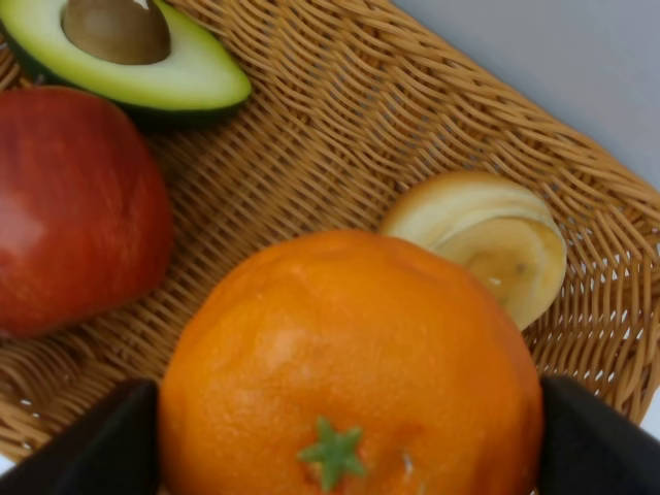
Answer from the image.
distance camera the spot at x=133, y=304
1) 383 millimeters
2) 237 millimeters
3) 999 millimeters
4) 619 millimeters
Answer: 2) 237 millimeters
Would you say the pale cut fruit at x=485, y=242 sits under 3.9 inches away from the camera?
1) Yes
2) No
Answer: 2) No
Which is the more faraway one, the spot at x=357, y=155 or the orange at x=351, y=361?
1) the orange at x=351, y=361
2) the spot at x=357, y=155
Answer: 2) the spot at x=357, y=155
